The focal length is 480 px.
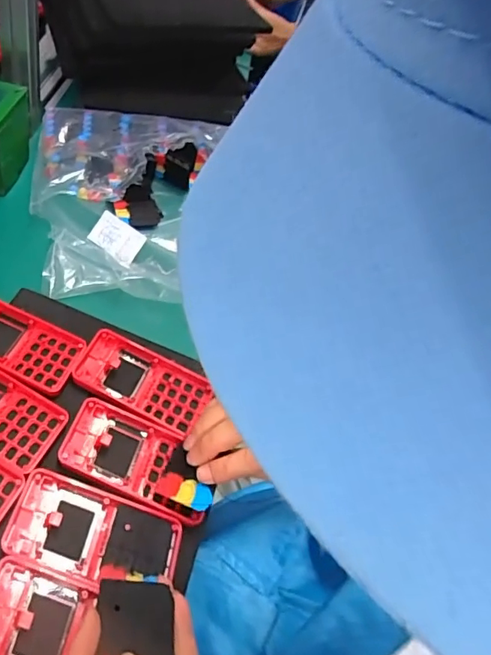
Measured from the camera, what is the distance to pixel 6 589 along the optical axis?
1.036ft

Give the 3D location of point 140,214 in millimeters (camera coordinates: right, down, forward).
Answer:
(-140, -147, 586)

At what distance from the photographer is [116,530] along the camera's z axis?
0.36m

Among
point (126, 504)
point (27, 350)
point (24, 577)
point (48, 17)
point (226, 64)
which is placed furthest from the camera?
point (48, 17)

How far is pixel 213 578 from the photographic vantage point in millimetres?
424

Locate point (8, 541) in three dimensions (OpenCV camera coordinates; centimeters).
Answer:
(-17.2, 15.2, 32.7)

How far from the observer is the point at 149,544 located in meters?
0.36

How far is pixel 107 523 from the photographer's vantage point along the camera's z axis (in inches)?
14.38

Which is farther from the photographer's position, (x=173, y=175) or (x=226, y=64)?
(x=226, y=64)

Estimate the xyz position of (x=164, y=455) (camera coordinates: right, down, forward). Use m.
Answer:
(-0.075, 0.104, 0.410)

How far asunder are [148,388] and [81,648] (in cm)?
21.1

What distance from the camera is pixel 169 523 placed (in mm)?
374

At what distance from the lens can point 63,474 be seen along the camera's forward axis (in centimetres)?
36.8

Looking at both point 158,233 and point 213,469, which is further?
point 158,233

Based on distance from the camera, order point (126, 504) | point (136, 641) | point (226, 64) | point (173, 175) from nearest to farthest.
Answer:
1. point (136, 641)
2. point (126, 504)
3. point (173, 175)
4. point (226, 64)

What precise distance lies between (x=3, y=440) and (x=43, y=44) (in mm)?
884

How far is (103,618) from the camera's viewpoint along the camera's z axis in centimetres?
28.2

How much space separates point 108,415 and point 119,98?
52.7cm

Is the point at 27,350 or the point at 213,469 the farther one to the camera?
the point at 27,350

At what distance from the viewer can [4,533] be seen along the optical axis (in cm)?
32.9

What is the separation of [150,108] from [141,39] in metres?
0.11

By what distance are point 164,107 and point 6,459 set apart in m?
0.61

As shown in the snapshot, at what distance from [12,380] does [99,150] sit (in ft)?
1.12
